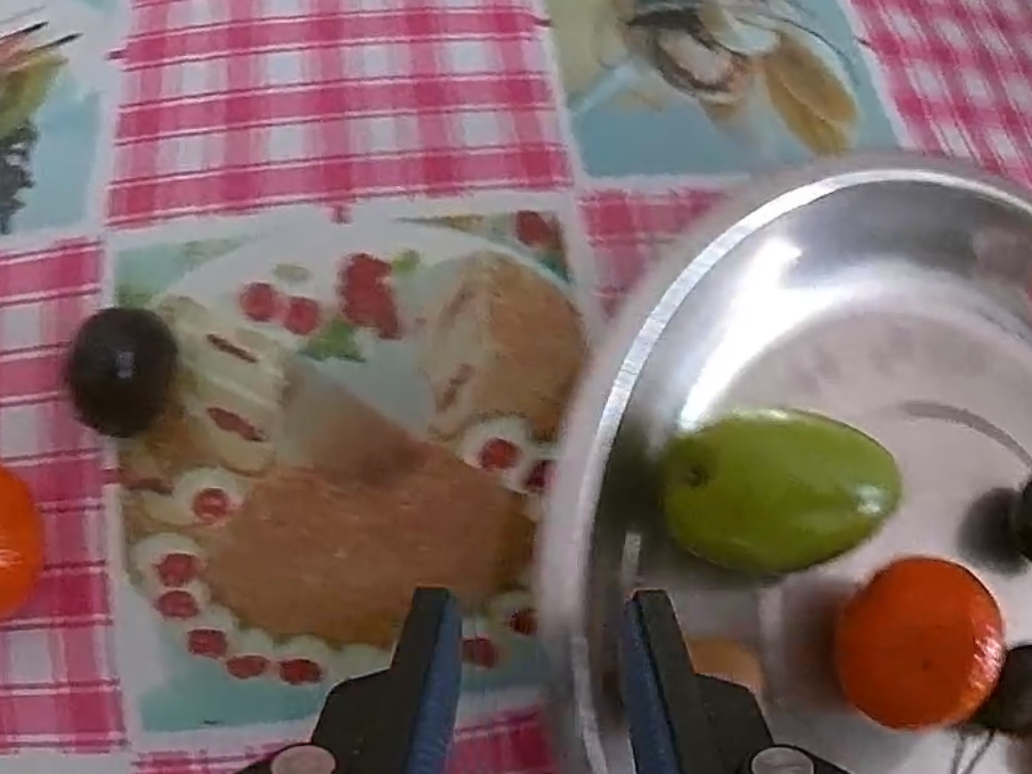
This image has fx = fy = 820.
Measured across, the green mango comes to 0.035 m.
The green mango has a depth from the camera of 0.160 m.
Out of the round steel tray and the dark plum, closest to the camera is the dark plum.
